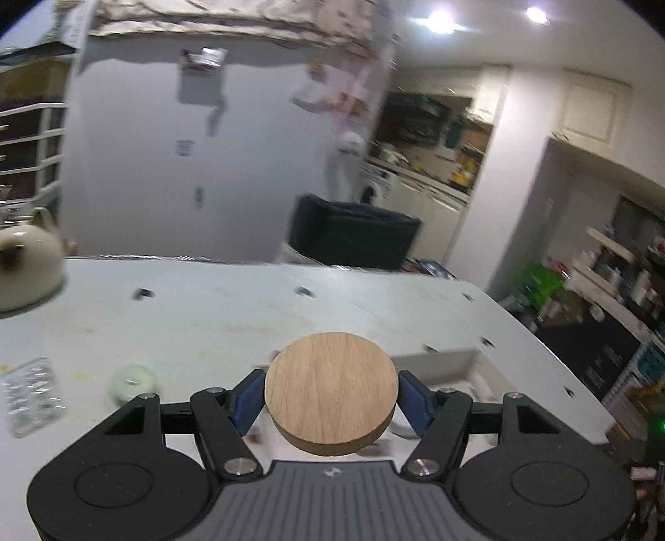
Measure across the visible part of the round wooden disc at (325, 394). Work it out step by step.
Actual size: about 5.4 cm
Edges: (264, 394), (397, 394)
Size in the image = 397 - 264 = 133 px
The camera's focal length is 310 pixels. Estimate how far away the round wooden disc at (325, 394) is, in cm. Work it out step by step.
Distance from the camera = focal length * actual size / size in the image = 310 * 5.4 / 133 = 12.6 cm
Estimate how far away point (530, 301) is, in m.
1.730
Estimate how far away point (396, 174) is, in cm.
260.5
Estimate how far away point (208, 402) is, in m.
0.091
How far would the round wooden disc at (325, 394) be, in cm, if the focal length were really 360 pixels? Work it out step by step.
Distance from the camera = focal length * actual size / size in the image = 360 * 5.4 / 133 = 14.6 cm
